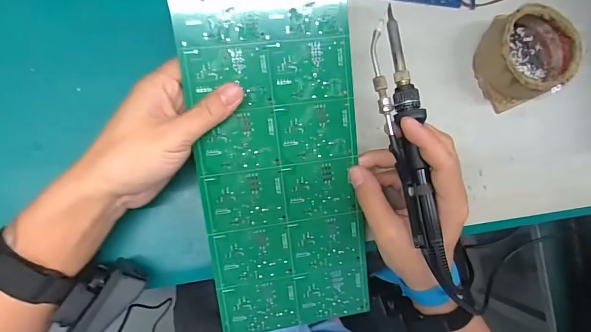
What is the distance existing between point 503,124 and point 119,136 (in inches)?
14.09

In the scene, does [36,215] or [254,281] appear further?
[254,281]

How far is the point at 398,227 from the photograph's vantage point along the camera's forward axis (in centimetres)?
29.3

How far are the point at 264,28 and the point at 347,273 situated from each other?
224mm

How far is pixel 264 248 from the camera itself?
32.6cm

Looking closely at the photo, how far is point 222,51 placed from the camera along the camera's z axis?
287 mm

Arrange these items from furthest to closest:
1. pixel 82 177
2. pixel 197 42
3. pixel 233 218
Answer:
pixel 233 218
pixel 197 42
pixel 82 177

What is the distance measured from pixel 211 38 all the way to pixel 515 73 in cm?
27.2

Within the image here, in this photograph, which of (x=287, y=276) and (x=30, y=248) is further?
(x=287, y=276)

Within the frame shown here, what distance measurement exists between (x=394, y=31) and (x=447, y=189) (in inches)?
5.13

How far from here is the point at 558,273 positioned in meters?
0.647

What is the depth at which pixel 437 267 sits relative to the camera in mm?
278

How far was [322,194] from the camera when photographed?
32.2cm

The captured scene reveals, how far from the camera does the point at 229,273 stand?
1.071 ft

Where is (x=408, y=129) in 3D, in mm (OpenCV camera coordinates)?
(83, -27, 267)

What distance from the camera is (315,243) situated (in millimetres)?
330

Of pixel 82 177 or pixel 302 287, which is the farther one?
pixel 302 287

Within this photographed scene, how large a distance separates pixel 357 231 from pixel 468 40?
0.776ft

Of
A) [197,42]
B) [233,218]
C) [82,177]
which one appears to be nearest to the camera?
[82,177]

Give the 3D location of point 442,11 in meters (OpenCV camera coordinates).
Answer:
(0.159, -0.167, 0.388)

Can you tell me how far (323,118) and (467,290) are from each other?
0.210 meters

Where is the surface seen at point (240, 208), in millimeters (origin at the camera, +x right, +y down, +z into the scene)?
(-46, 35, 315)

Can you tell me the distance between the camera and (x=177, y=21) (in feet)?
0.912
